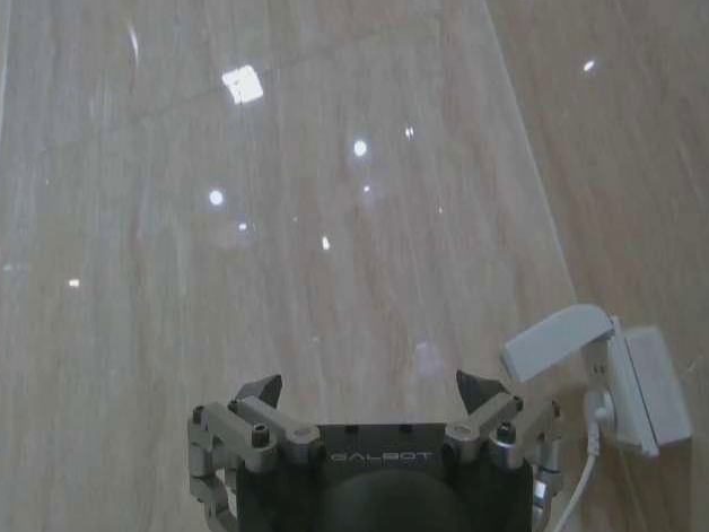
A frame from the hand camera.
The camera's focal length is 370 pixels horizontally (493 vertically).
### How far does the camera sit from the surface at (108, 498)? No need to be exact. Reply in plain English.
Along the camera's viewing axis, the surface at (108, 498) is 522 millimeters out.

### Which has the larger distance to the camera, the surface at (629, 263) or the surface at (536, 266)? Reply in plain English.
Measured from the camera, the farther of the surface at (629, 263) and the surface at (536, 266) is the surface at (536, 266).

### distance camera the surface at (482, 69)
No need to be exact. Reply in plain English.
Along the camera's viewing axis, the surface at (482, 69) is 639 millimeters out.

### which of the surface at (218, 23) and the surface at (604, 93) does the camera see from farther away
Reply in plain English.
When the surface at (218, 23) and the surface at (604, 93) are compared by camera distance, the farther is the surface at (218, 23).

